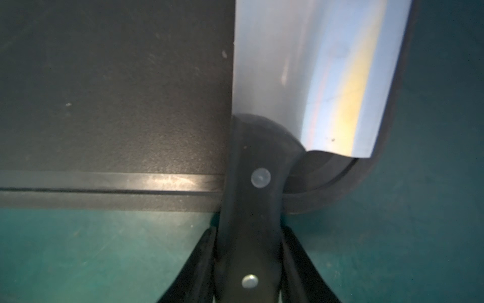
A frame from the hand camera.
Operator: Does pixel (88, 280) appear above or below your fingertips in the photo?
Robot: below
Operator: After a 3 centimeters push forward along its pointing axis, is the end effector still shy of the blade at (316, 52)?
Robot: no
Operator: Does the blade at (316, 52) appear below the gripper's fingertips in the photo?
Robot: no
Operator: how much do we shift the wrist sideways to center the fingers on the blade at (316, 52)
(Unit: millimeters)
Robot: right: 26 millimeters
